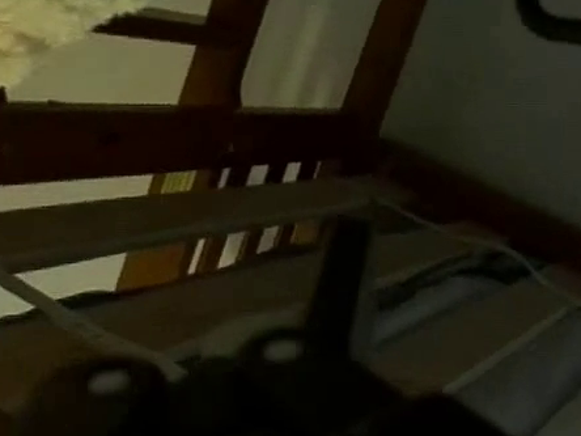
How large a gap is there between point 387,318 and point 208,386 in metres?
0.848

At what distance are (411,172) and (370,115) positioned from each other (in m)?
0.109

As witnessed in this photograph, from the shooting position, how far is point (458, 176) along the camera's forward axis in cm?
145.9

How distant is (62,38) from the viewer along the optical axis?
351 mm

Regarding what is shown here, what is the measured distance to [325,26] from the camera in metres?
1.519

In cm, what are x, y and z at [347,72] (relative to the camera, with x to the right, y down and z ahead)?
(9.1, -23.1, 151.8)

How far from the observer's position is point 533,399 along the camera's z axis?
0.866 metres

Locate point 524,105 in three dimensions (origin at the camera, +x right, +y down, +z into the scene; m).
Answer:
(0.355, -0.171, 1.423)

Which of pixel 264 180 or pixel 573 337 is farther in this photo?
pixel 264 180

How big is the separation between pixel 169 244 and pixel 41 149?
15.5cm

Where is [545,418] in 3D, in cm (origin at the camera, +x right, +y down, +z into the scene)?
(22.4, 17.7, 83.7)

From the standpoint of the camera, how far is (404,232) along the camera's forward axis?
1.286 m

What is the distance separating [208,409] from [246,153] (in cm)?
119.7

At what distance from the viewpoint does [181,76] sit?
1.250m

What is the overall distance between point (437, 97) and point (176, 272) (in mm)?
644

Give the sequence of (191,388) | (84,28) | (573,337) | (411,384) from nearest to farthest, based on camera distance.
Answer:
(191,388) → (84,28) → (411,384) → (573,337)

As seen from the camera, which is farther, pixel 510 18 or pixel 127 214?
pixel 510 18

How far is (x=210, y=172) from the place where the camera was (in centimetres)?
125.7

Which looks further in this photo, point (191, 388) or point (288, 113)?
point (288, 113)

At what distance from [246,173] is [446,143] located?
349mm

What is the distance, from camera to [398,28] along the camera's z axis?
56.96 inches

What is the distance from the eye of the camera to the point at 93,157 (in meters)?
1.061

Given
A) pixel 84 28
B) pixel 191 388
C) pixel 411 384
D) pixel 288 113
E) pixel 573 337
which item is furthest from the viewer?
pixel 288 113
